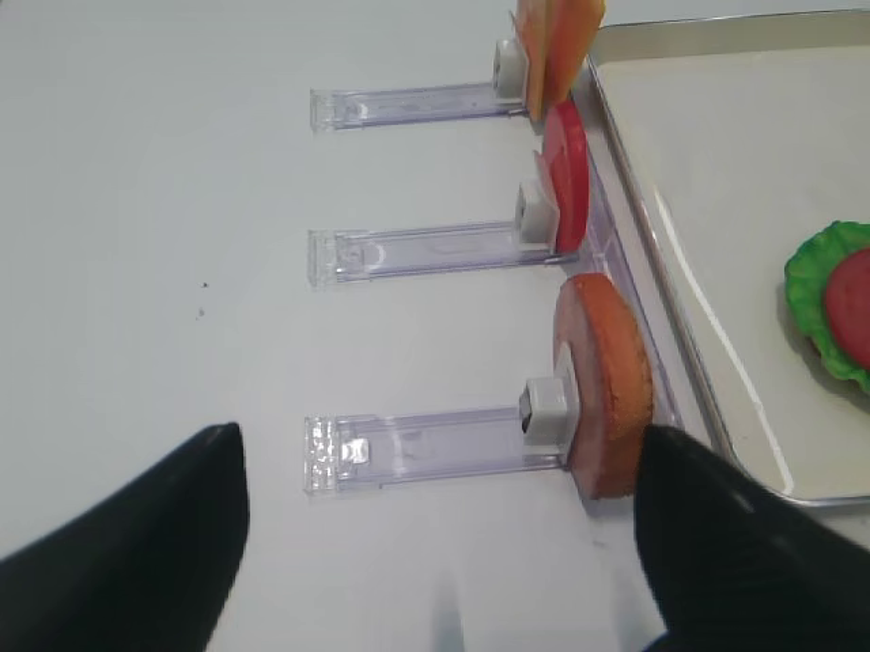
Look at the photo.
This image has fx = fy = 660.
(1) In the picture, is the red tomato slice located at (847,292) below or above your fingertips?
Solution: above
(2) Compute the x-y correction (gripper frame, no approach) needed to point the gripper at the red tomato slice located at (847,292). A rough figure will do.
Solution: right: 20 centimetres and down: 5 centimetres
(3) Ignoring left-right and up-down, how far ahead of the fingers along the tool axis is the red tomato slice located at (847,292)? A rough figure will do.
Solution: 20 centimetres
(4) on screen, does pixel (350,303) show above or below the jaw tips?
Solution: above
